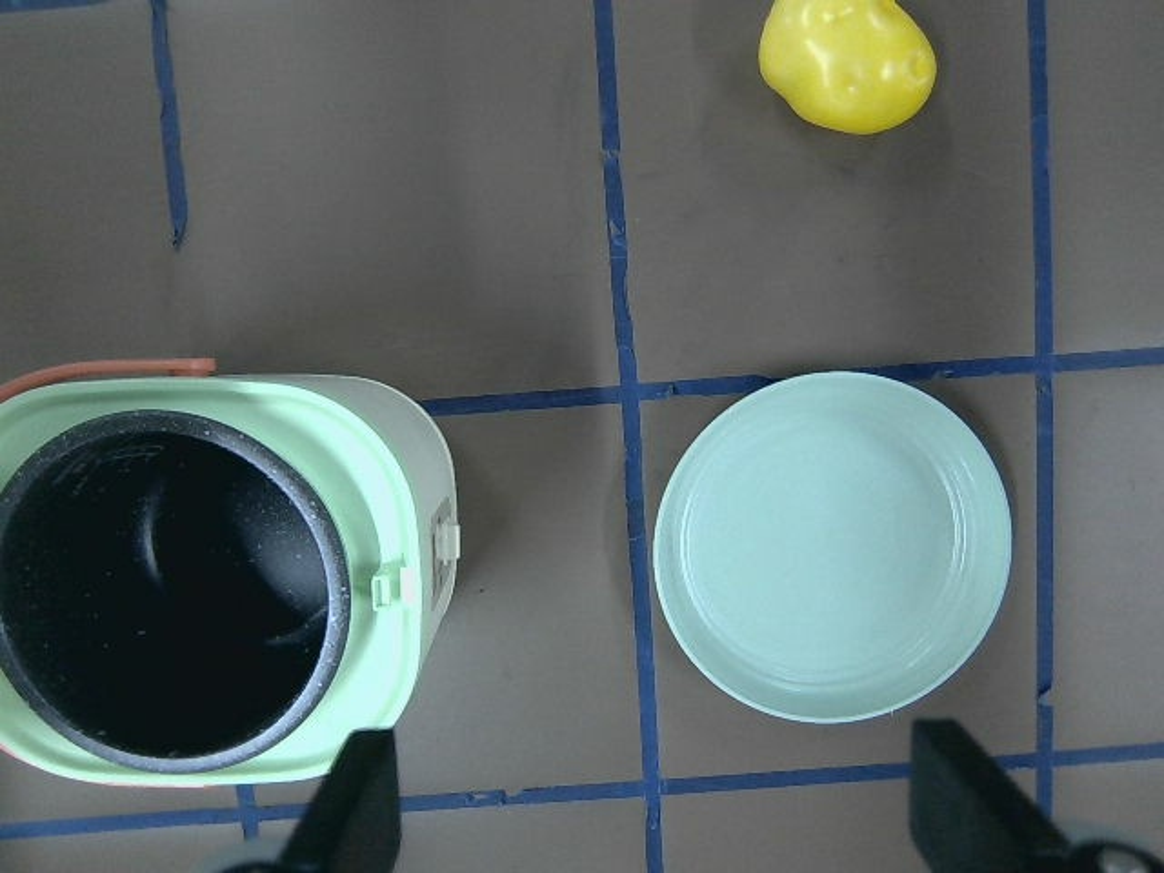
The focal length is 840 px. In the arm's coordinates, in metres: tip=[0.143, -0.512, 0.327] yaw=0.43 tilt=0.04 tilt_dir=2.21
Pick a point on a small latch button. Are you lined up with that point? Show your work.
Small latch button: at (446, 542)
Going straight down, the gripper lands at: (614, 507)
Error right in the picture ≈ -0.084 m
Error up in the picture ≈ -0.005 m
Picture right, in the arm's axes = (cos(yaw), sin(yaw)) = (cos(0.43), sin(0.43)) = (0.909, 0.417)
Picture up, in the arm's axes = (-sin(yaw), cos(yaw)) = (-0.417, 0.909)
Move = error right * picture right + error up * picture up = -0.084 * (0.909, 0.417) + (-0.005) * (-0.417, 0.909) = (-0.074, -0.040) m
Goal = tip + move = (0.143, -0.512) + (-0.074, -0.040) = (0.069, -0.552) m
Length of the move = sqrt((-0.074)^2 + (-0.040)^2) = 0.084 m
Lined up (within 0.02 m)? 0.084 >= 0.02, so no
